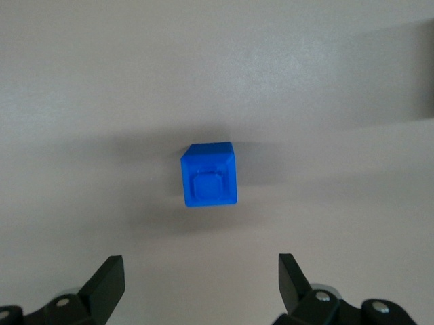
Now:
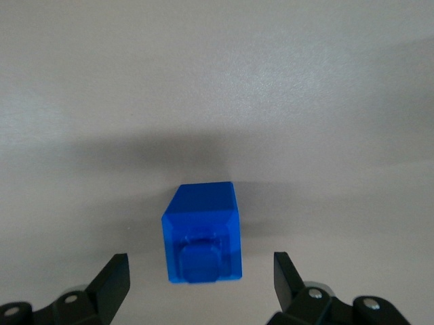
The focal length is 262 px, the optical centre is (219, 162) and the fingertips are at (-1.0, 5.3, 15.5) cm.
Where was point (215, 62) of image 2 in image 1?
[218, 48]
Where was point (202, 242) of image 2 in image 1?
[209, 173]
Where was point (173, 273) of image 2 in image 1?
[188, 196]
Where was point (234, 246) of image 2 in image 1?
[231, 177]
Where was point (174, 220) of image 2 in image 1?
[189, 160]
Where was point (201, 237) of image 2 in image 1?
[208, 171]
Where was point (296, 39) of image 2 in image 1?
[280, 30]
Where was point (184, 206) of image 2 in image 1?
[196, 152]
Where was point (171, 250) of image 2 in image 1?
[188, 180]
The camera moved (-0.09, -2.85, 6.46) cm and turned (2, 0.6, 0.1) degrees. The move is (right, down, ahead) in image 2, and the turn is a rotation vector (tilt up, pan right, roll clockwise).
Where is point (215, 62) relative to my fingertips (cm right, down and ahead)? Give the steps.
Same point in image 1: (218, 48)
Lens distortion: small
With the camera's turn undone = (218, 48) rotated by (-2, -0.6, -0.1) degrees = (215, 59)
Parallax in y = 59 − 62 = -3 px, too small to triangulate
Depth by eye ≈ 20.1 cm
Right of the camera = (x − centre x) × depth ÷ focal length = (215 − 219) × 20.1 ÷ 262 = -0.3 cm
Down from the camera = (y − centre y) × depth ÷ focal length = (62 − 162) × 20.1 ÷ 262 = -7.7 cm
From the fingertips = (right, down, depth) − fingertips = (-0.3, -7.7, 20.1) − (-1.0, 5.3, 15.5) = (0.7, -13.0, 4.6) cm
Would closing now pinch that exact spot? no
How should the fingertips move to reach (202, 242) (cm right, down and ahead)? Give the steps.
Same point in image 1: (209, 173)
Lens distortion: small
With the camera's turn undone = (209, 173) rotated by (-2, -0.6, -0.1) degrees = (206, 182)
Parallax in y = 182 − 242 = -60 px
Pixels from centre = 182 − 162 = 20 px
Depth = (focal length × move down − pixels from centre × move ahead) ÷ parallax = (262 × (-2.85) − 20 × 6.46) ÷ (-60) = (-746.7 − 129.2) ÷ (-60) = -875.9 ÷ (-60) = 14.6 cm
Right of the camera = (x − centre x) × depth ÷ focal length = (202 − 219) × 14.6 ÷ 262 = -0.9 cm
Down from the camera = (y − centre y) × depth ÷ focal length = (242 − 162) × 14.6 ÷ 262 = 4.5 cm
From the fingertips = (right, down, depth) − fingertips = (-0.9, 4.5, 14.6) − (-1.0, 5.3, 15.5) = (0.1, -0.8, -0.9) cm
Would closing now pinch that exact spot? maybe
